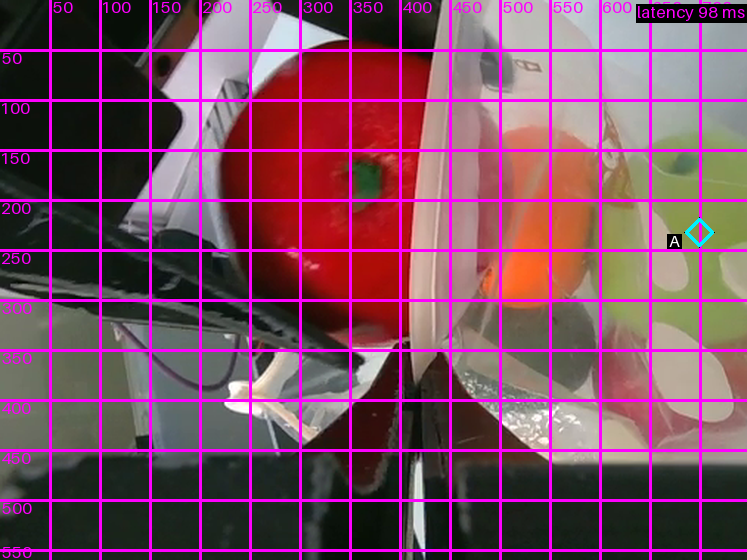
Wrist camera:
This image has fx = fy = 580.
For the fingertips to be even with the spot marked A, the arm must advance thirteen centimetres.
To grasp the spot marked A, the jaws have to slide right.
